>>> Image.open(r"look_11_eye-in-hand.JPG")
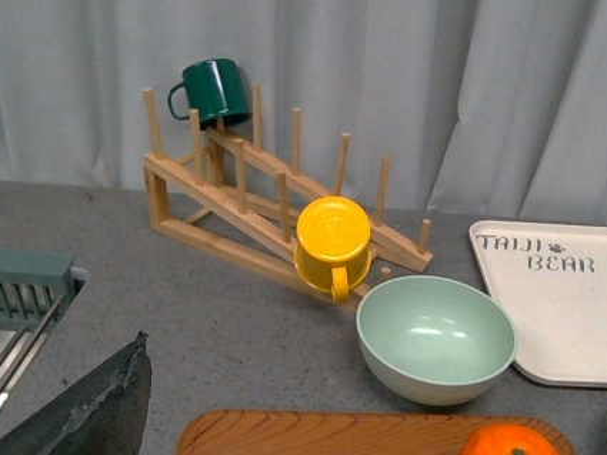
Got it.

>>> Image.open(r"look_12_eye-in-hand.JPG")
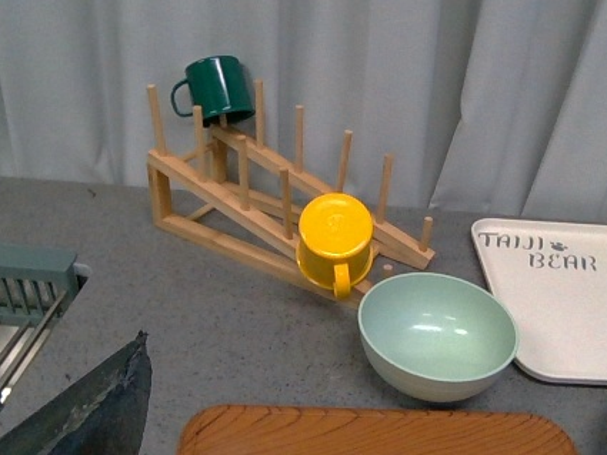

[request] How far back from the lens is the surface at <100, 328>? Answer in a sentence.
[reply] The camera's distance to the surface at <100, 328> comes out to 0.55 m.
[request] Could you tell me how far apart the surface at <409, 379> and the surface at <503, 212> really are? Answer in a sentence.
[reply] Measured in 3D, the distance from the surface at <409, 379> to the surface at <503, 212> is 0.41 m.
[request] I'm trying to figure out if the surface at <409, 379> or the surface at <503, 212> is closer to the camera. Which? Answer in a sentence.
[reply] Of the surface at <409, 379> and the surface at <503, 212>, the camera is closer to the surface at <409, 379>.
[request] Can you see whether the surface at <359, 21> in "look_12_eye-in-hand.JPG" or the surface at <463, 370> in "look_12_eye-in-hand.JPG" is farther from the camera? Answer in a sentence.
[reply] When the surface at <359, 21> in "look_12_eye-in-hand.JPG" and the surface at <463, 370> in "look_12_eye-in-hand.JPG" are compared by camera distance, the farther is the surface at <359, 21> in "look_12_eye-in-hand.JPG".
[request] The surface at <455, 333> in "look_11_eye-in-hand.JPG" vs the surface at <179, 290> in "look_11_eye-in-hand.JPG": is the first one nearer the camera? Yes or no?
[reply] yes
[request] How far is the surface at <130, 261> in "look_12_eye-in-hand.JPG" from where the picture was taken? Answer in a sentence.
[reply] The picture puts the surface at <130, 261> in "look_12_eye-in-hand.JPG" at a depth of 0.65 m.
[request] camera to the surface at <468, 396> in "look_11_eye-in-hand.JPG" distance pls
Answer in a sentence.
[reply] The distance from the camera to the surface at <468, 396> in "look_11_eye-in-hand.JPG" is 0.44 m.
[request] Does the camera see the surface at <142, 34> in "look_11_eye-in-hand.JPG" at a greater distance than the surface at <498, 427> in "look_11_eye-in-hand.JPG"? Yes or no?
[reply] yes
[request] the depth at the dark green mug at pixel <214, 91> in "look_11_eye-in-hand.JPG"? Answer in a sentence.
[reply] From the lens, the dark green mug at pixel <214, 91> in "look_11_eye-in-hand.JPG" is about 0.69 m away.
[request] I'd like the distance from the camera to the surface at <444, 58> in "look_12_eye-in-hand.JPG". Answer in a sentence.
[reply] The distance from the camera to the surface at <444, 58> in "look_12_eye-in-hand.JPG" is 0.68 m.
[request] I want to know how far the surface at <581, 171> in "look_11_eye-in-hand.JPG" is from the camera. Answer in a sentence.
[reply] The distance between the lens and the surface at <581, 171> in "look_11_eye-in-hand.JPG" is 0.71 m.
